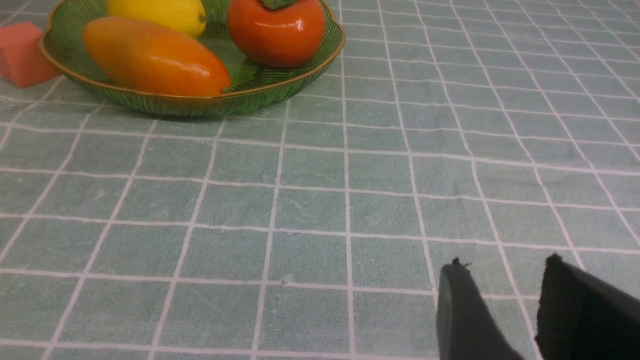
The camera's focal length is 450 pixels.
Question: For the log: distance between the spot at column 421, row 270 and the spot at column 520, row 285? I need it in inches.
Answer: It's about 2.3in.

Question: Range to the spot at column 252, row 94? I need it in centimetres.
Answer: 32.4cm from the camera.

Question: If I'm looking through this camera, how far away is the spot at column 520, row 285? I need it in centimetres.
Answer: About 26.4cm.

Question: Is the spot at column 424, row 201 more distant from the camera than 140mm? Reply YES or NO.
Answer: YES

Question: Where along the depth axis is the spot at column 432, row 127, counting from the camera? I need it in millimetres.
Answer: Close to 376mm.

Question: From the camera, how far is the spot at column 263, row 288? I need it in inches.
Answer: That's 9.8in.

